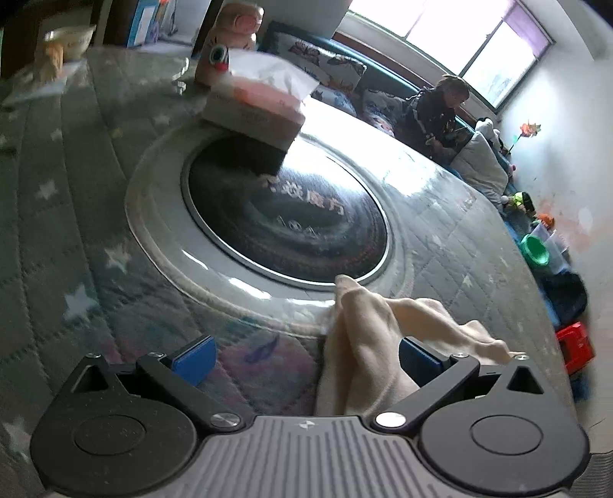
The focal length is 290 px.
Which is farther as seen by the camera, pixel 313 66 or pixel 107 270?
pixel 313 66

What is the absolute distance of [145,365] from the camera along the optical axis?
3.16 inches

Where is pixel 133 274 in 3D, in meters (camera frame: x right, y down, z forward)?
(-0.110, 0.002, 0.155)

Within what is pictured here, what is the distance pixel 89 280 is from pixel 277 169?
217mm

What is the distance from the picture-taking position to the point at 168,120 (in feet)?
0.849

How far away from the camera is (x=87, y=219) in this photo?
156 millimetres

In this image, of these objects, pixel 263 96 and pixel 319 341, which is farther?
pixel 263 96

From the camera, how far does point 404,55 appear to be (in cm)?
182.7

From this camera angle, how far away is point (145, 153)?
0.712 feet

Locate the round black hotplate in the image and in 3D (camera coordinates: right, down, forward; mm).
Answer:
(287, 215), at (-19, -51, 255)

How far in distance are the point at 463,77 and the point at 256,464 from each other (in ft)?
10.440

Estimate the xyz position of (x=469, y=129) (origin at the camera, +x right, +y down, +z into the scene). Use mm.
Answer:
(1242, -1100, 1752)

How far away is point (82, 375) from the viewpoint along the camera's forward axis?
0.222ft

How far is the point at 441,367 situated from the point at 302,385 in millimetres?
97

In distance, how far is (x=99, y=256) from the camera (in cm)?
14.9

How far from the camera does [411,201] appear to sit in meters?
0.389

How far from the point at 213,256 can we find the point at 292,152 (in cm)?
19.3

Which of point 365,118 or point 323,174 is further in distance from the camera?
point 365,118
